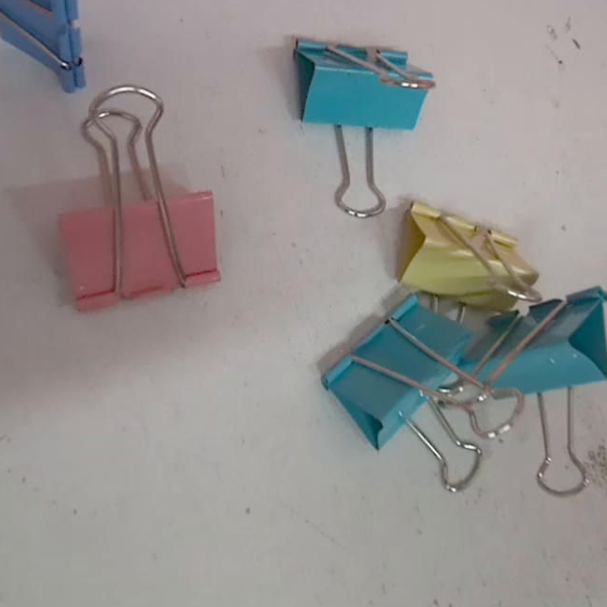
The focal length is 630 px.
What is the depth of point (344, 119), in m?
0.261
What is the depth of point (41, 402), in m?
0.210
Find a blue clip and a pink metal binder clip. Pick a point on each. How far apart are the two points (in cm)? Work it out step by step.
Blue clip: at (379, 399), depth: about 22.6 cm
Pink metal binder clip: at (140, 250), depth: about 21.8 cm
Difference across the image: about 9.7 cm
Depth difference = 22.6 - 21.8 = 0.8 cm
Straight-line distance = sqrt(difference across the image^2 + depth difference^2) = sqrt(9.7^2 + 0.8^2) = 9.7 cm
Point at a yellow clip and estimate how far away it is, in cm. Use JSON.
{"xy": [460, 262], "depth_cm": 24.6}
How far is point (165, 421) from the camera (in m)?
0.221
